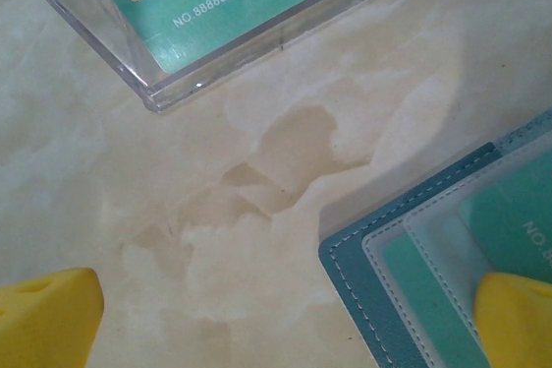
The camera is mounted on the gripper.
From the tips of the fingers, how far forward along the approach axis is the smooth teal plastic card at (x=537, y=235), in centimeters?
0.6
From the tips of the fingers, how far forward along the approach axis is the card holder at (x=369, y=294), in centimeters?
0.6
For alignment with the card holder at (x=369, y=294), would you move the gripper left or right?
right
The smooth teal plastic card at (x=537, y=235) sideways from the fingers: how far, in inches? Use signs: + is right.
2.4
